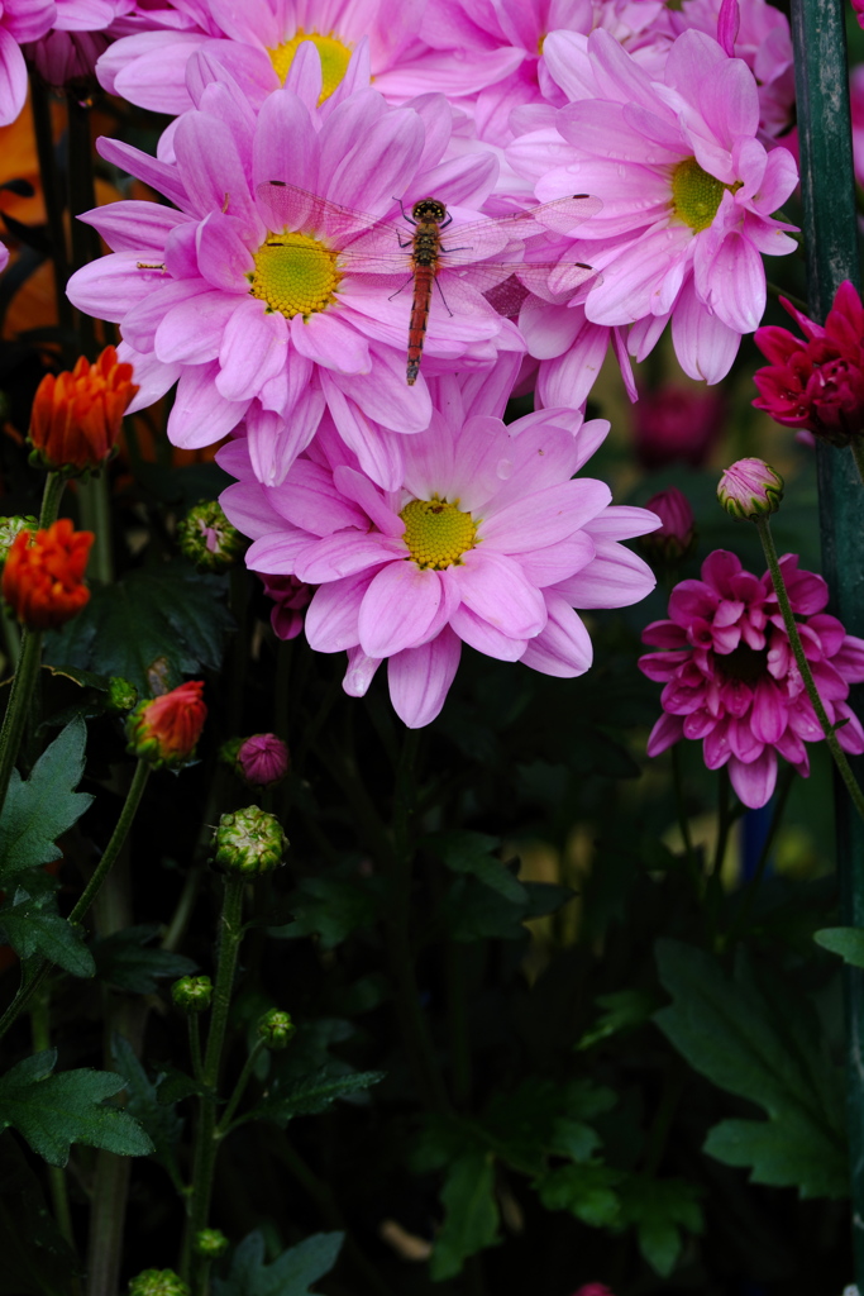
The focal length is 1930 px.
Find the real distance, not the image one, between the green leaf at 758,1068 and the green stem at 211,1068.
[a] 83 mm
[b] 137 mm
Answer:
b
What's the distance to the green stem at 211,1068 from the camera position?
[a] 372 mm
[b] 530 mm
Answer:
a
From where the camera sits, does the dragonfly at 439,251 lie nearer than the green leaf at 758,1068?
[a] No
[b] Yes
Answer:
b
